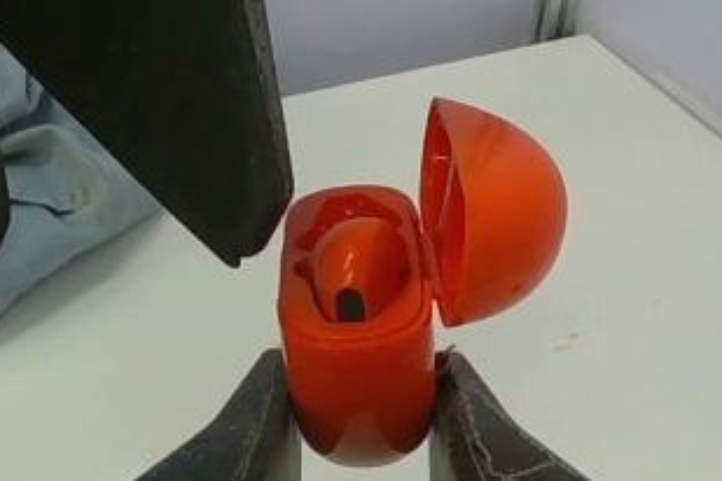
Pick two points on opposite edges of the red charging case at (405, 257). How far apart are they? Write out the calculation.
True span ≈ 4.8 cm
Opposite edges: (294, 408), (508, 121)
Span in the image = √((508 − 294)² + (408 − 121)²) = 358 px
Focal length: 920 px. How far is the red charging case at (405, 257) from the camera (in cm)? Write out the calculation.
Depth = focal length × true span ÷ span in the image = 920 × 4.8 ÷ 358 = 12.3 cm
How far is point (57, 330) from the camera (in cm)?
56.1
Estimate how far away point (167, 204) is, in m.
0.130
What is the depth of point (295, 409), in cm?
12.4
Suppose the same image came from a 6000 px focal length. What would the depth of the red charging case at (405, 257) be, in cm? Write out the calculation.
Depth = focal length × true span ÷ span in the image = 6000 × 4.8 ÷ 358 = 80.4 cm
